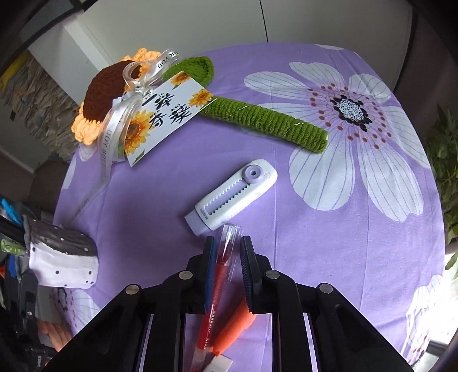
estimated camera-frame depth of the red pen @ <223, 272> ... 117 millimetres
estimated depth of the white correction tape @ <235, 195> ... 130 millimetres
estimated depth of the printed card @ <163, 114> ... 165 millimetres
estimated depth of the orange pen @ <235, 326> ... 98 millimetres
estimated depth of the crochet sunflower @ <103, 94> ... 183 millimetres
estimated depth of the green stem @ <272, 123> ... 140 millimetres
